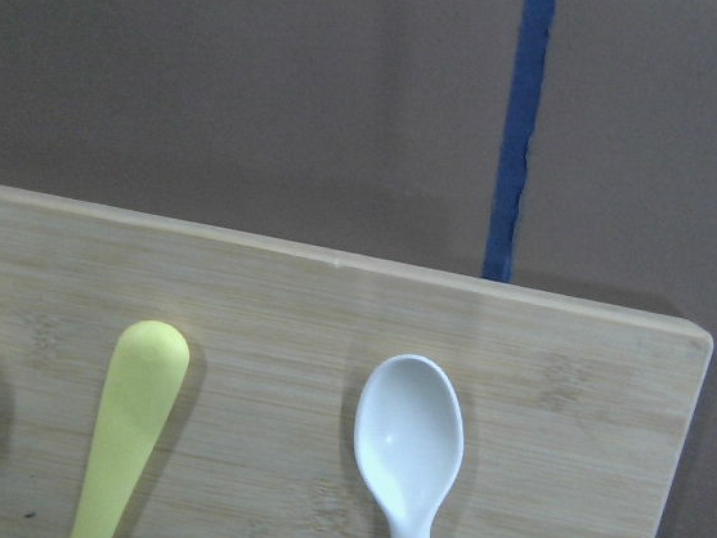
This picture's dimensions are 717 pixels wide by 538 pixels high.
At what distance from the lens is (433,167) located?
192 millimetres

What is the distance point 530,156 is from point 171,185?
11.7 centimetres

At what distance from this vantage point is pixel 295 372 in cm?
18.6

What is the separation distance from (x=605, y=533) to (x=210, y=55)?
0.649 feet

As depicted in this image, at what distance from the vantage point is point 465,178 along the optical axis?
0.630 feet

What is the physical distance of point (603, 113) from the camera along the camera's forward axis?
0.610ft

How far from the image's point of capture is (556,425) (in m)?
0.184

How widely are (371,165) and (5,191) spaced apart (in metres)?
0.113

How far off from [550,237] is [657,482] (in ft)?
0.276

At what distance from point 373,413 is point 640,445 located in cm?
8.4

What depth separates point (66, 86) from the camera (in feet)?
0.645

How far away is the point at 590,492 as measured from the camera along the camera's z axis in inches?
7.33

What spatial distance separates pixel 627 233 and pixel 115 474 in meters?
0.180

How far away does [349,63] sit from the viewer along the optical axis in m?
0.189

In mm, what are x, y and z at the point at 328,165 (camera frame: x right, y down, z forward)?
(-10, -34, 195)

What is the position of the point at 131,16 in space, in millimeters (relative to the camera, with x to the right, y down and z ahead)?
(-71, -80, 191)

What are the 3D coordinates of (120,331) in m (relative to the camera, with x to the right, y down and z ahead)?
(-0.073, 0.019, 0.187)

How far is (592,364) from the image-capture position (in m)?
0.181
